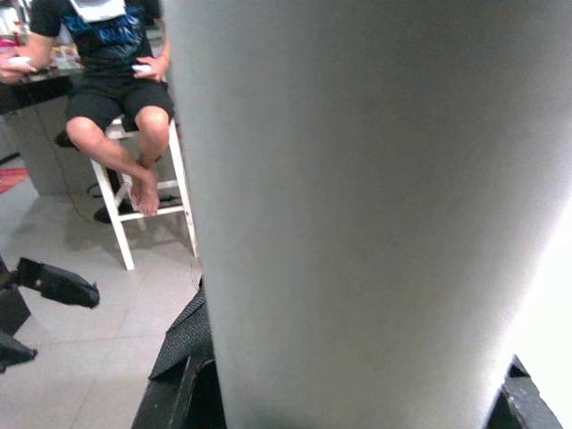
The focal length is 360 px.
point (279, 180) z distance from camera: 4cm
point (63, 284) z-depth: 28cm
point (385, 68) distance to camera: 4cm
